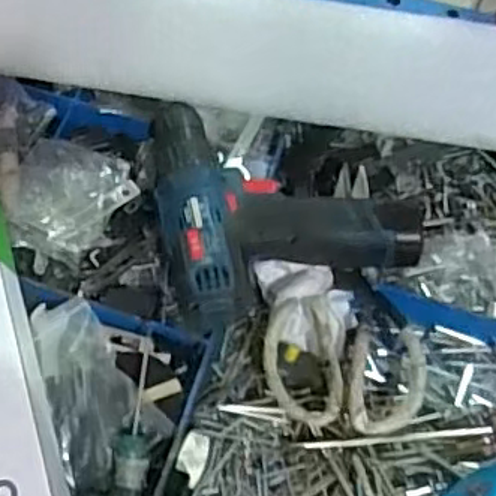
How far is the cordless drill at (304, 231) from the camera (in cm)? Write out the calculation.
Edge pixels: (155, 216), (421, 216)
True span ≈ 19.8 cm
Apparent span = 421 − 155 = 266 px
Focal length ≈ 840 px
Distance from the camera = focal length × true span ÷ apparent span = 840 × 19.8 ÷ 266 = 62.5 cm
